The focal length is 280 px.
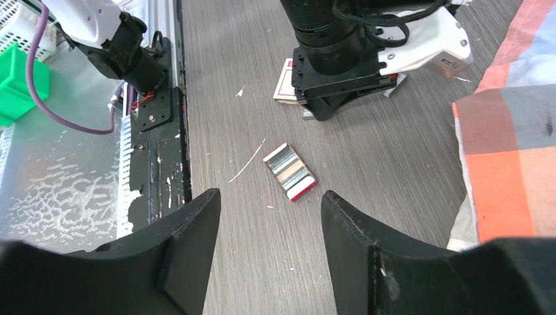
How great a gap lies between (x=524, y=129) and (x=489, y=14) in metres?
0.206

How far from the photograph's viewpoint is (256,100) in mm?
428

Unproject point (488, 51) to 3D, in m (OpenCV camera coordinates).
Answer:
(0.249, -0.127, 0.325)

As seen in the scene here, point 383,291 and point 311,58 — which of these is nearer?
point 383,291

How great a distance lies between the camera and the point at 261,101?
424 mm

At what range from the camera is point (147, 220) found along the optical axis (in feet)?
1.382

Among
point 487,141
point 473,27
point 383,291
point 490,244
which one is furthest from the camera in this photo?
point 473,27

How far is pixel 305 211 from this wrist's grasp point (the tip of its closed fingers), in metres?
0.201

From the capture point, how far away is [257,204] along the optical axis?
1.208 ft

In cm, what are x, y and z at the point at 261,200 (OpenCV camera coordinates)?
(-1.6, 5.1, 36.8)

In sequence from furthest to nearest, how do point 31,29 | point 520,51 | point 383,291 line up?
point 31,29, point 520,51, point 383,291

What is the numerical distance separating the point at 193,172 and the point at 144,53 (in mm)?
220

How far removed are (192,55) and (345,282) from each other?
51.6cm

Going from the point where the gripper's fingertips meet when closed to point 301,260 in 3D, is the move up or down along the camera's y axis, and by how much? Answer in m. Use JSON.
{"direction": "down", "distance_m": 0.096}

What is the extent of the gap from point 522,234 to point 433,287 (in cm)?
22.6

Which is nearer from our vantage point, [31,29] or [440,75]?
[440,75]

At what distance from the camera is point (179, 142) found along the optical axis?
455mm

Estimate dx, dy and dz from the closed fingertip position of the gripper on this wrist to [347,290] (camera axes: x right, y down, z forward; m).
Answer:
(0.028, 0.027, -0.052)

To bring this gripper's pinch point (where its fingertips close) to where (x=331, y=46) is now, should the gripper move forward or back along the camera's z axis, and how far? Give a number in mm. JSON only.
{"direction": "forward", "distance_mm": 85}

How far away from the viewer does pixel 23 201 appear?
21.78 inches

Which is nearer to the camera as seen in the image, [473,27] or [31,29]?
[473,27]

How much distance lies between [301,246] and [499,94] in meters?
0.241

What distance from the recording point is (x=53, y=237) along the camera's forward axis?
485 millimetres

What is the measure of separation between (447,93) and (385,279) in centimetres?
33.3

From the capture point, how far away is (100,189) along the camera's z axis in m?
0.482

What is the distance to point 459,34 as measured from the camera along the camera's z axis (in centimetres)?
23.1

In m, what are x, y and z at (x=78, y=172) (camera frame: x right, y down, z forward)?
(-0.364, 0.021, 0.521)
